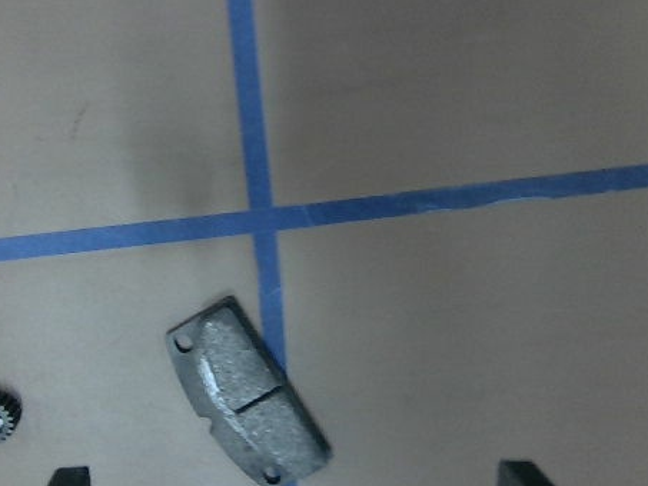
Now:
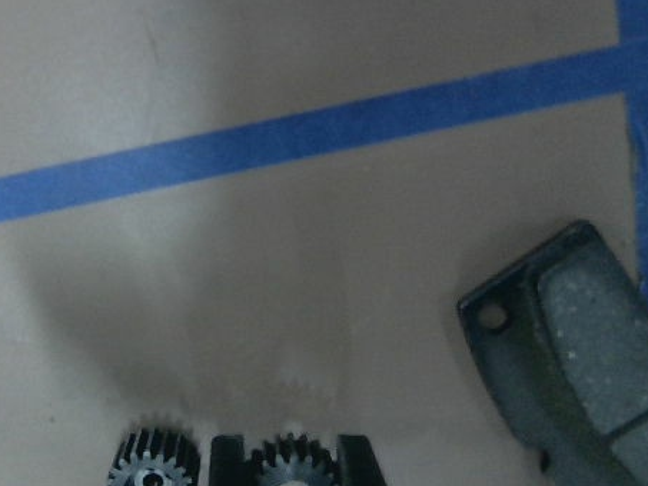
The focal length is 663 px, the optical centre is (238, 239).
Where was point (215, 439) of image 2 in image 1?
[28, 400]
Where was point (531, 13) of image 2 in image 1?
[204, 192]
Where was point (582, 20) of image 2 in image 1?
[229, 198]
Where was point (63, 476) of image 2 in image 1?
out of view
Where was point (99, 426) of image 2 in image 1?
out of view
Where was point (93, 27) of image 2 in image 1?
out of view
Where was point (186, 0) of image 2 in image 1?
[33, 168]
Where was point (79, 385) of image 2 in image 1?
out of view
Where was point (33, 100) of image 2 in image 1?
out of view
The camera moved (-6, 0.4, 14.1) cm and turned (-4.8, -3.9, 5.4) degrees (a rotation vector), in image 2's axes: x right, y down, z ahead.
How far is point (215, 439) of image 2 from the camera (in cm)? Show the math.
Same point in image 1: (28, 400)
Lens distortion: small
With the camera's turn undone = (28, 400) rotated by (4.8, 3.9, -5.4) degrees = (93, 356)
Disparity in x = 93 - 215 = -122 px
Pixels from centre = 93 - 238 = -145 px
Depth = (focal length × move right - pixels from centre × move ahead) / disparity = (663 × (-6) - (-145) × 14.1) / (-122) = (-3978 - (-2044.5)) / (-122) = -1933.5 / (-122) = 15.8 cm
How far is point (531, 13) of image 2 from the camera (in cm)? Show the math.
Same point in image 1: (204, 192)
Lens distortion: small
With the camera's turn undone = (204, 192) rotated by (4.8, 3.9, -5.4) degrees = (242, 137)
Disparity in x = 242 - 531 = -289 px
Pixels from centre = 242 - 238 = 4 px
Depth = (focal length × move right - pixels from centre × move ahead) / disparity = (663 × (-6) - 4 × 14.1) / (-289) = (-3978 - 56.4) / (-289) = -4034.4 / (-289) = 14.0 cm
